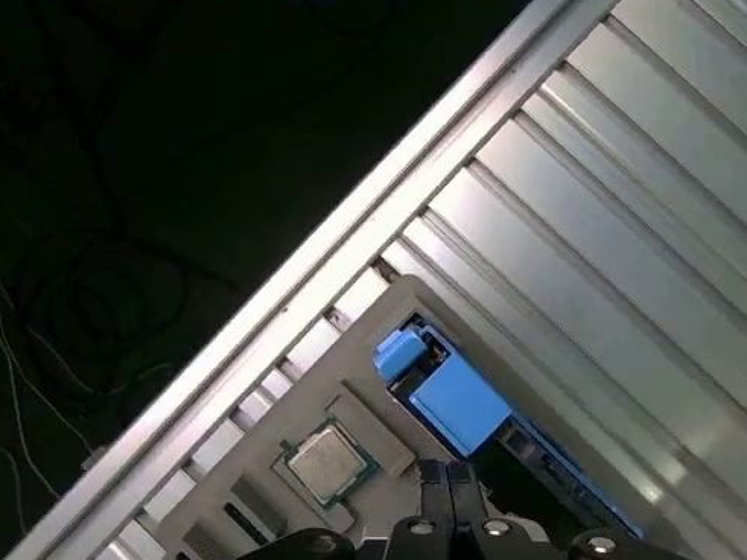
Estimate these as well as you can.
(1) Estimate the camera's range to the processor chip near (329, 466). Give it in meters.
Solution: about 0.323 meters
(2) The processor chip near (329, 466) — how wide is it in reality? Give it in meters.
Solution: about 0.034 meters
